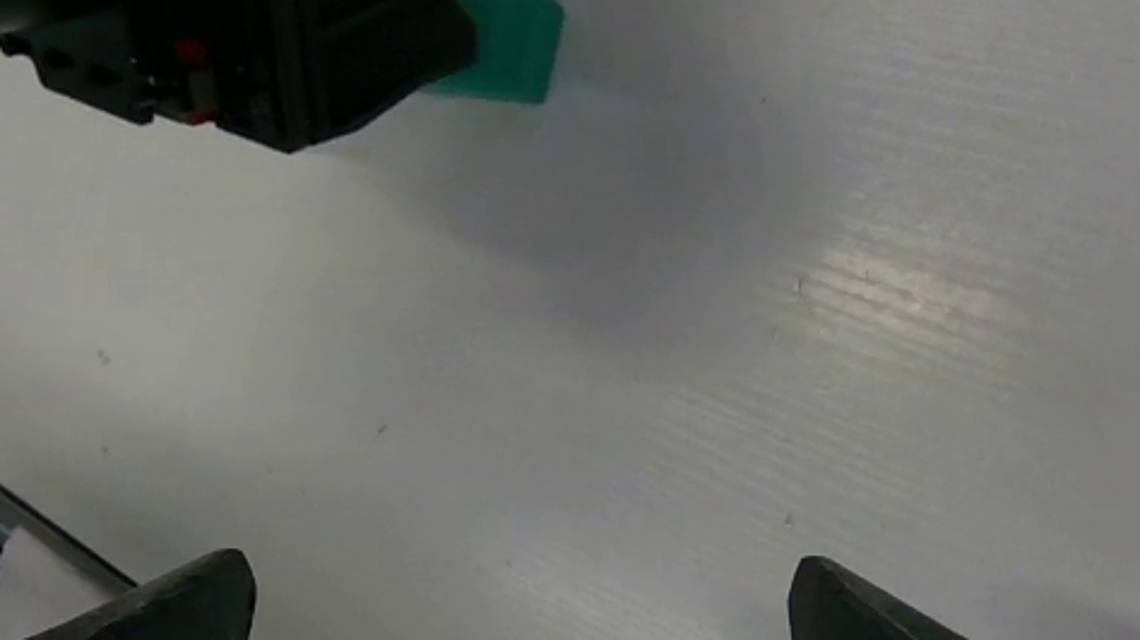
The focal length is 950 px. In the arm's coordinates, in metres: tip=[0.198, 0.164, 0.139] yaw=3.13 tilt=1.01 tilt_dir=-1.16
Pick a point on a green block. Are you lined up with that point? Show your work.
Green block: at (518, 22)
Where the gripper would land if it went straight down: (785, 532)
Error right in the picture: about -0.077 m
Error up in the picture: about 0.150 m
Picture right, in the arm's axes = (cos(yaw), sin(yaw)) = (cos(3.13), sin(3.13)) = (-1.000, 0.012)
Picture up, in the arm's axes = (-sin(yaw), cos(yaw)) = (-0.012, -1.000)
Move = error right * picture right + error up * picture up = -0.077 * (-1.000, 0.012) + 0.150 * (-0.012, -1.000) = (0.075, -0.151) m
Target = tip + move = (0.198, 0.164) + (0.075, -0.151) = (0.273, 0.013) m
Length of the move = sqrt(0.075^2 + (-0.151)^2) = 0.169 m
Lined up (within 0.02 m)? 0.169 >= 0.02, so no
